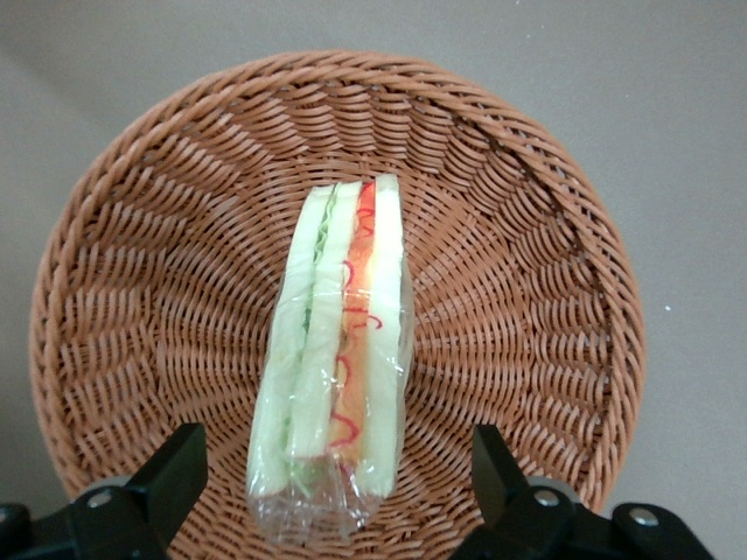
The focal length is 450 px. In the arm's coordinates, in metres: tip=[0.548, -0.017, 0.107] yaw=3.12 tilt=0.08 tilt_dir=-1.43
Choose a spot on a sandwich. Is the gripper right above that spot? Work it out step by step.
Sandwich: at (336, 350)
Where the gripper would land: (343, 430)
Gap right in the picture: about -0.002 m
Gap up in the picture: about 0.030 m
Picture right, in the arm's axes = (cos(yaw), sin(yaw)) = (cos(3.12), sin(3.12)) = (-1.000, 0.022)
Picture up, in the arm's axes = (-sin(yaw), cos(yaw)) = (-0.022, -1.000)
Move = gap right * picture right + gap up * picture up = -0.002 * (-1.000, 0.022) + 0.030 * (-0.022, -1.000) = (0.001, -0.030) m
Target = tip + move = (0.548, -0.017) + (0.001, -0.030) = (0.549, -0.047) m
Distance to move = sqrt(0.001^2 + (-0.030)^2) = 0.030 m
Lined up (within 0.02 m)? 0.030 >= 0.02, so no
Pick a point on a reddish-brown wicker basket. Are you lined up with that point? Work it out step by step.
Reddish-brown wicker basket: at (153, 258)
Where the gripper would land: (343, 430)
Gap right in the picture: about -0.110 m
Gap up in the picture: about 0.062 m
Picture right, in the arm's axes = (cos(yaw), sin(yaw)) = (cos(3.12), sin(3.12)) = (-1.000, 0.022)
Picture up, in the arm's axes = (-sin(yaw), cos(yaw)) = (-0.022, -1.000)
Move = gap right * picture right + gap up * picture up = -0.110 * (-1.000, 0.022) + 0.062 * (-0.022, -1.000) = (0.109, -0.064) m
Target = tip + move = (0.548, -0.017) + (0.109, -0.064) = (0.657, -0.081) m
Distance to move = sqrt(0.109^2 + (-0.064)^2) = 0.126 m
Lined up (within 0.02 m)? 0.126 >= 0.02, so no
